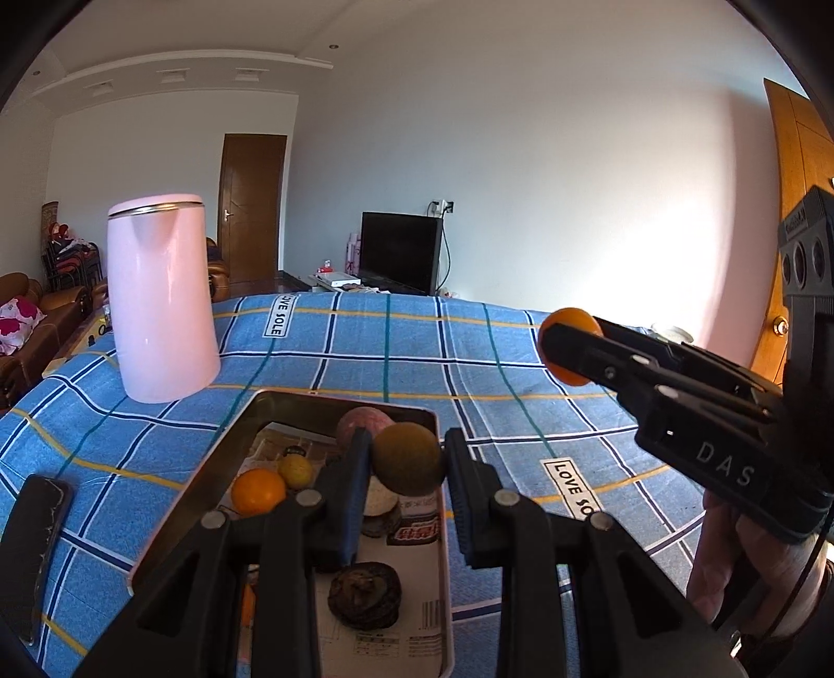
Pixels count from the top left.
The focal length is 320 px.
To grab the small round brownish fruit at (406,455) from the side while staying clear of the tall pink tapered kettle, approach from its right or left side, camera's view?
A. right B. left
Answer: A.
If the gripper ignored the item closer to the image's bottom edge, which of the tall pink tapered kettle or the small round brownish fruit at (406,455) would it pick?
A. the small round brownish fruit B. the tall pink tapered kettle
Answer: B.
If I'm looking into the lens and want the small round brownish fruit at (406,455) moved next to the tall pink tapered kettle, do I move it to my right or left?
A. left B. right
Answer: B.
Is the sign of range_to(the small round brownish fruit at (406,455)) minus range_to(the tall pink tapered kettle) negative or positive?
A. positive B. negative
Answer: B.
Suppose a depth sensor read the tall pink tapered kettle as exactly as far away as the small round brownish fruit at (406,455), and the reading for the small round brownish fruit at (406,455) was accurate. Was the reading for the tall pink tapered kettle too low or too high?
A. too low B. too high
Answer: A.
